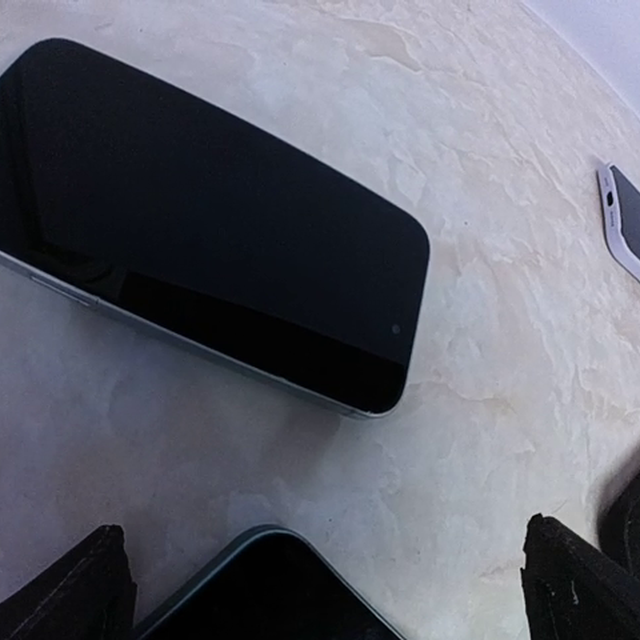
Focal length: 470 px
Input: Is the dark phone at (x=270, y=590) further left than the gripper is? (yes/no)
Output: Yes
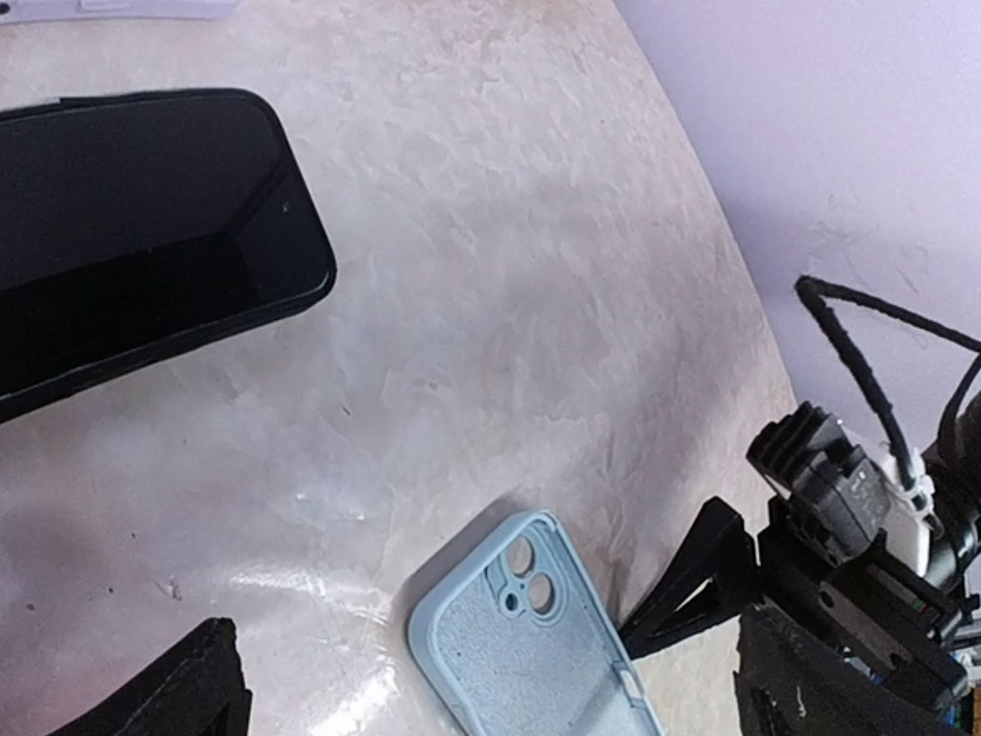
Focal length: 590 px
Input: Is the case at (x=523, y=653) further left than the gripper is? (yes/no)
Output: No
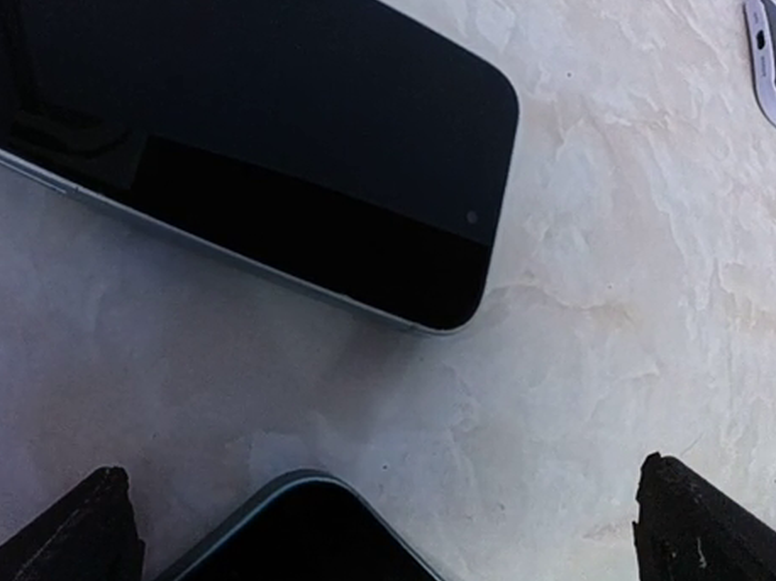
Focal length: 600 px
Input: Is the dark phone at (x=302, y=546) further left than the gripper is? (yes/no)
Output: Yes
